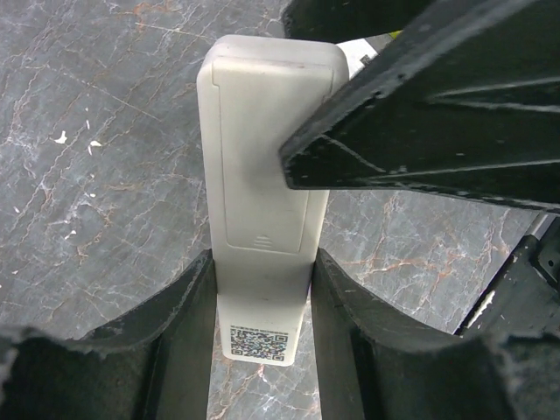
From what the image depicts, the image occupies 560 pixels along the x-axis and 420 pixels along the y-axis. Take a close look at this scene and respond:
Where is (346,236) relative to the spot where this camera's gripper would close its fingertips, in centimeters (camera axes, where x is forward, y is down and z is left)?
(18.6, 0.4, -6.5)

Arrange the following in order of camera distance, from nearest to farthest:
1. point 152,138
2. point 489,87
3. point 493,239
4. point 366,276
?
point 489,87
point 152,138
point 366,276
point 493,239

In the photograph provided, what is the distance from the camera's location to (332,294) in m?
0.098

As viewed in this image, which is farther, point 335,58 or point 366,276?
point 366,276

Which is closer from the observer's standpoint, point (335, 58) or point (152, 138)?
point (335, 58)

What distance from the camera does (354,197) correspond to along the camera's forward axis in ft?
1.128

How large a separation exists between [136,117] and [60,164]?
69mm

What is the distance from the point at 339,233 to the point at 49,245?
231mm

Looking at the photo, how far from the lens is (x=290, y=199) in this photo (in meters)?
0.107

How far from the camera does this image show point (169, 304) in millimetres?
90

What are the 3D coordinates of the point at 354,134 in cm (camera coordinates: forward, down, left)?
(7.9, -1.6, -1.5)

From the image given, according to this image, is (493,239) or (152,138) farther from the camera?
(493,239)

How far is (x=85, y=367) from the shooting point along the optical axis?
0.134ft

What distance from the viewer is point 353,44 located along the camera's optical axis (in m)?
0.353

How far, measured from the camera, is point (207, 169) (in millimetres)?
101

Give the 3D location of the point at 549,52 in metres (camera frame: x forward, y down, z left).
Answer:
(0.061, -0.025, -0.043)

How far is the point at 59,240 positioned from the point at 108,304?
0.197 ft

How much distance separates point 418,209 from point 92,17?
0.336m

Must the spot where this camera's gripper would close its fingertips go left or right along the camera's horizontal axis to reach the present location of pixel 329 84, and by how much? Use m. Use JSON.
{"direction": "right", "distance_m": 0.017}

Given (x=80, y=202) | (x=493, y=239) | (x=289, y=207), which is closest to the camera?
(x=289, y=207)

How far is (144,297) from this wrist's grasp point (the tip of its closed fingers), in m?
0.172

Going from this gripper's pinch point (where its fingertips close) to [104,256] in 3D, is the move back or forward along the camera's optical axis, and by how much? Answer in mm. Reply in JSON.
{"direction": "forward", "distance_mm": 133}

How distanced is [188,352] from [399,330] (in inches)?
1.73

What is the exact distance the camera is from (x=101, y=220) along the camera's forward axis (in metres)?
0.287

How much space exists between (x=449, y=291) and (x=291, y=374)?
16.3 cm

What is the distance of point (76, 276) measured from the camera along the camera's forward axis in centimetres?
27.4

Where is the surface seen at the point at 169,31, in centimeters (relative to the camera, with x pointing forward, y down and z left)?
(33.2, -15.8, 9.8)
